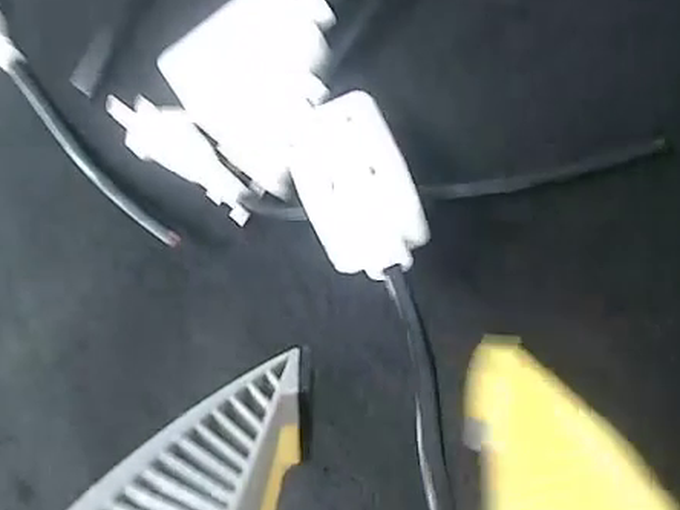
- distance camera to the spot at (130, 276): 10 inches
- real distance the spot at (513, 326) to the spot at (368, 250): 2 inches
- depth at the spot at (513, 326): 8 inches
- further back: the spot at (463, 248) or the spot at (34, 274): The spot at (34, 274)
